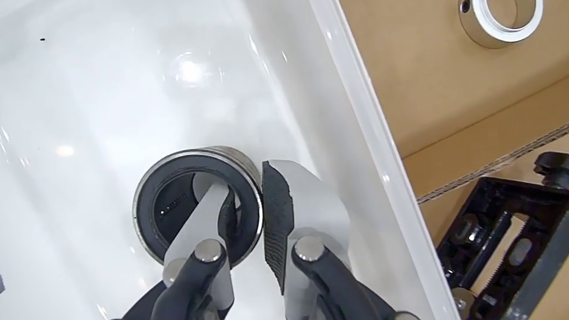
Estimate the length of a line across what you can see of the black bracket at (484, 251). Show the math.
Actual span ≈ 6.2 cm
Edge pixels: (445, 235), (553, 279)
Apparent span = sqrt((553 - 445)^2 + (279 - 235)^2) = 117 px
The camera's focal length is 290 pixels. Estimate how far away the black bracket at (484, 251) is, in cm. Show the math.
Depth = focal length * actual span / apparent span = 290 * 6.2 / 117 = 15.4 cm
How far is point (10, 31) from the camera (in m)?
0.163
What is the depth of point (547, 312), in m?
0.199
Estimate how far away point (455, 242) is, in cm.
18.0
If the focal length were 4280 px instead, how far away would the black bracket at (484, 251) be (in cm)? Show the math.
Depth = focal length * actual span / apparent span = 4280 * 6.2 / 117 = 226.8 cm
